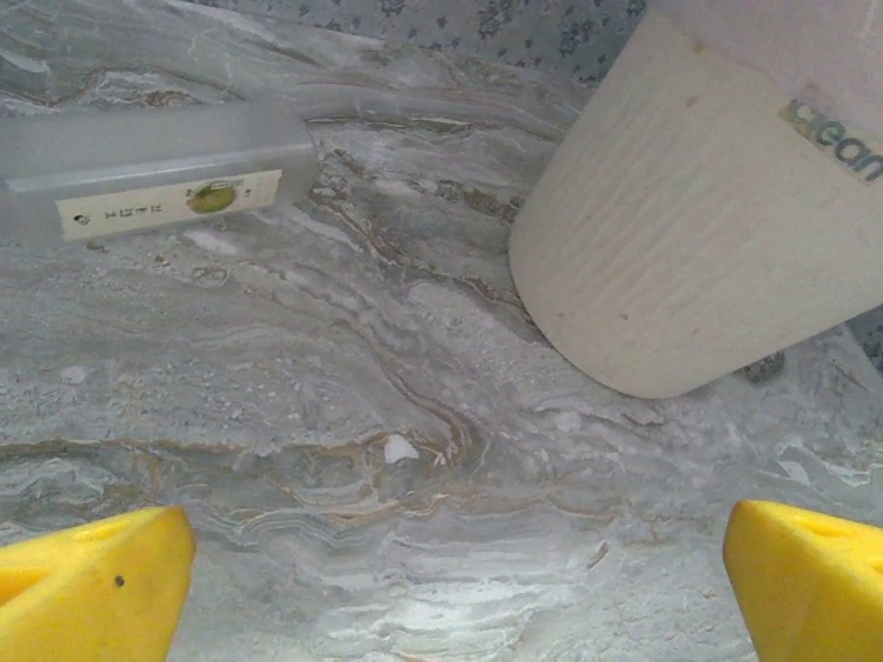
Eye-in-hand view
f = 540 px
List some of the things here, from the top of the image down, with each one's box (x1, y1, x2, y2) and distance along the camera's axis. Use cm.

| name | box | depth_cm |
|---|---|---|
| white plastic trash bin | [510, 0, 883, 399] | 28.2 |
| clear plastic box | [0, 99, 319, 244] | 27.8 |

